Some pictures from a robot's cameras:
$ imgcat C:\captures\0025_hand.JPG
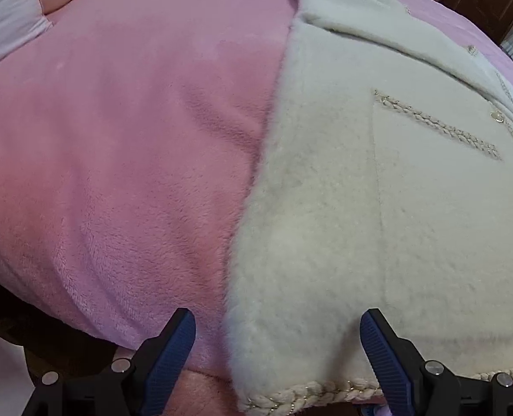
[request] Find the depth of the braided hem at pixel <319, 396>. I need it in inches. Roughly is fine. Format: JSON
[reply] {"result_in": 4}
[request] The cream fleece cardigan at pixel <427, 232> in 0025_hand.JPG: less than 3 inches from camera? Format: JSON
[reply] {"result": false}
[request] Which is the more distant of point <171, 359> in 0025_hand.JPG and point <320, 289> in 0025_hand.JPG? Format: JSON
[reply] {"result": "point <320, 289> in 0025_hand.JPG"}
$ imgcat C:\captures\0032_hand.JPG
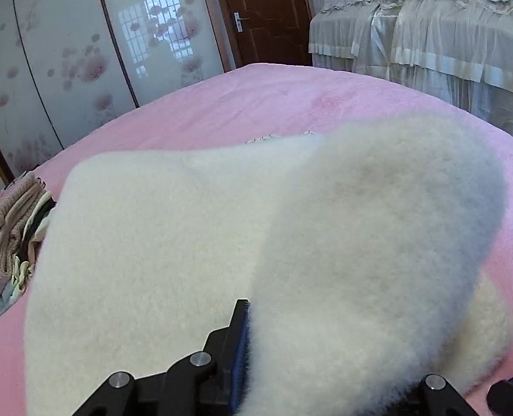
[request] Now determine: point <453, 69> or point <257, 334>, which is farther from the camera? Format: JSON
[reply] {"result": "point <453, 69>"}
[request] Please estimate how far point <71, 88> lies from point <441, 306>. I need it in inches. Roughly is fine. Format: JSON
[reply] {"result_in": 88}
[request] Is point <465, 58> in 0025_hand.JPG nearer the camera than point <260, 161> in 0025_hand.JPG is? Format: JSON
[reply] {"result": false}
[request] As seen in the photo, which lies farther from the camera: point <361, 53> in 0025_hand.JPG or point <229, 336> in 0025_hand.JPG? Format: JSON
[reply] {"result": "point <361, 53> in 0025_hand.JPG"}
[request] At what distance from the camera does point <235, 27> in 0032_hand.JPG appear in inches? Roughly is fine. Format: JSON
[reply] {"result_in": 85}
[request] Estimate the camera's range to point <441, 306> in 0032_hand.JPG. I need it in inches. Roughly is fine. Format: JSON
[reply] {"result_in": 2}
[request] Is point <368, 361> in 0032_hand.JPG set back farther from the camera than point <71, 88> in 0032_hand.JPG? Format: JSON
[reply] {"result": false}
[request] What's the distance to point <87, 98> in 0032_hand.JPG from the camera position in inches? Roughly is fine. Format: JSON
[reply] {"result_in": 63}
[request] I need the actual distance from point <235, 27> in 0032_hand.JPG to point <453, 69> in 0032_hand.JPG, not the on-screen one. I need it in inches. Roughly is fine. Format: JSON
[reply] {"result_in": 84}
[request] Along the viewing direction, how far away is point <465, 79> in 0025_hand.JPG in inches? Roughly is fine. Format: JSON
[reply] {"result_in": 10}
